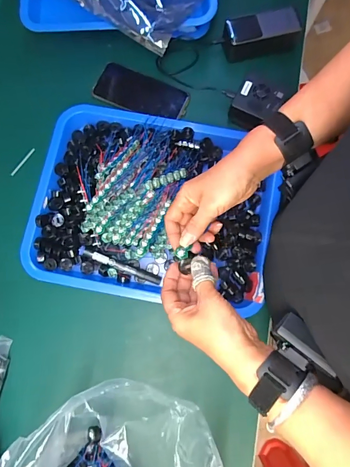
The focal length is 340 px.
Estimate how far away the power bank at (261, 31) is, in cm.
59.6
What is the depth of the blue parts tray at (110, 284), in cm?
53.2
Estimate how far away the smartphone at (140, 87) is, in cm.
59.9
